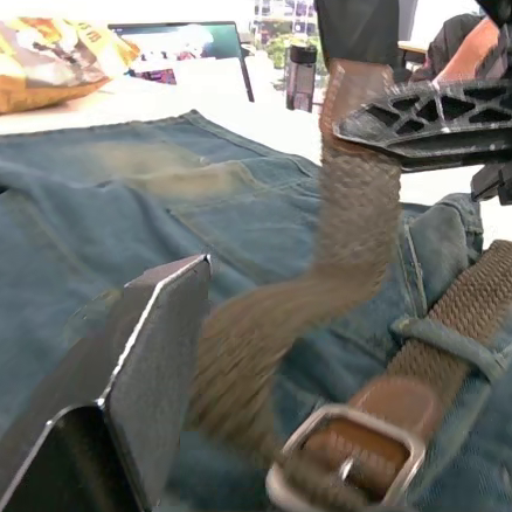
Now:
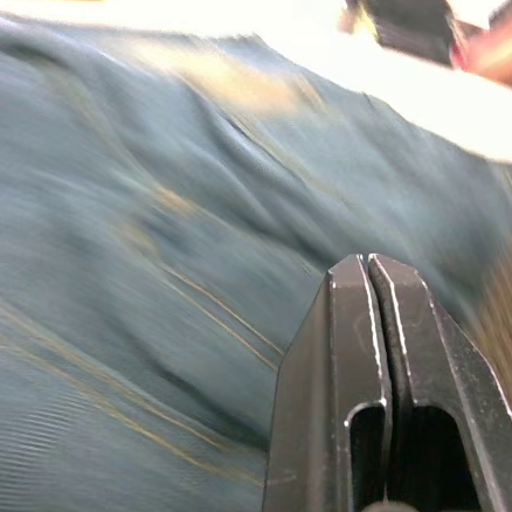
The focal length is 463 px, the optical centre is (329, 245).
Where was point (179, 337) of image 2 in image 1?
hidden
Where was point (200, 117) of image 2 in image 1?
[144, 218]
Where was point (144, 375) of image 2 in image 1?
hidden
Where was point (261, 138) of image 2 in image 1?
[198, 229]
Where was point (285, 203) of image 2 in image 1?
[215, 289]
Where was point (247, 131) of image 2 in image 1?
[185, 224]
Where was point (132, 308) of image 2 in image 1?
hidden
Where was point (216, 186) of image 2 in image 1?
hidden
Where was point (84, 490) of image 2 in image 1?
out of view
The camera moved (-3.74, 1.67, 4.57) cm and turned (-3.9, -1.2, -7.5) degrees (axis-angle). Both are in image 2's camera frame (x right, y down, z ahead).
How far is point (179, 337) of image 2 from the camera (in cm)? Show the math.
Same point in image 1: hidden, so can't triangulate
Depth by eye ~ 13.1 cm
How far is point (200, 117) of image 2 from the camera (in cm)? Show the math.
Same point in image 1: (144, 218)
Lens distortion: small
With the camera's turn undone = (144, 218) rotated by (3.9, 1.2, 7.5) degrees = (161, 163)
Parallax in y = 163 - 117 = 46 px
Pixels from centre = 163 - 245 = -82 px
Depth = (focal length * move down - pixels from centre * move ahead) / parallax = (463 * 1.67 - (-82) * 4.57) / 46 = (773.21 - (-374.74)) / 46 = 1147.95 / 46 = 25.0 cm
